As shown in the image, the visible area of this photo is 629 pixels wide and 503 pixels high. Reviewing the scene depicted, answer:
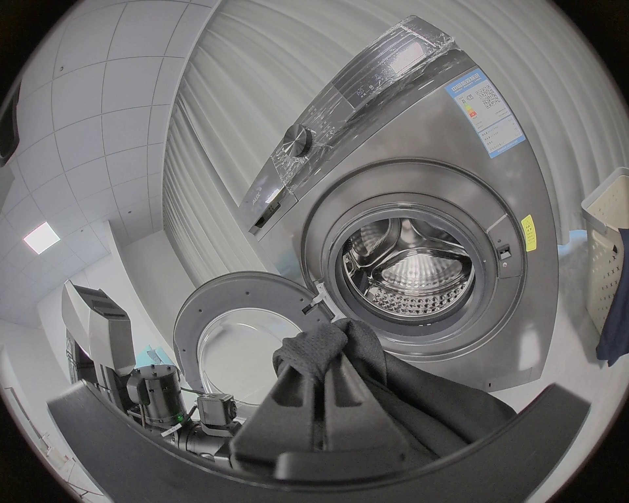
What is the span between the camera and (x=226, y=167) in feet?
3.829

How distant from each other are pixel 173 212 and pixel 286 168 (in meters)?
3.196

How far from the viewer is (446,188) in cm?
19.9

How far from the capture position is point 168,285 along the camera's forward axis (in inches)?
113.73

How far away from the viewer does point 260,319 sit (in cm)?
36.7

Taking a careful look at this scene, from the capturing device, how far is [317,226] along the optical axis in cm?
35.9

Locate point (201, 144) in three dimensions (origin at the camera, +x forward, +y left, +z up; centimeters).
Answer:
(123.2, 104.5, 98.9)

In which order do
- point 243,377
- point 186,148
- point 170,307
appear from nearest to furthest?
point 243,377
point 186,148
point 170,307

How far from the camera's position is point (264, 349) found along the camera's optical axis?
34.6 cm

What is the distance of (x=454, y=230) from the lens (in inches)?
8.34

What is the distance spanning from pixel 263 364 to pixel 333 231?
0.354 m

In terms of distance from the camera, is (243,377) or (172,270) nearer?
(243,377)

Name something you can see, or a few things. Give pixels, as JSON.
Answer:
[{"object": "cloth", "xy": [426, 400]}]

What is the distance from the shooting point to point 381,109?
0.187 meters

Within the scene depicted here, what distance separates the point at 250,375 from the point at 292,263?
1.031 feet

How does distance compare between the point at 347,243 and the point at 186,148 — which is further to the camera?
the point at 186,148

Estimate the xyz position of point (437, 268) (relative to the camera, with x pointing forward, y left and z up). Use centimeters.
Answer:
(52.0, -43.2, -6.0)

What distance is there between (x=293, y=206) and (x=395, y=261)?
0.444 m
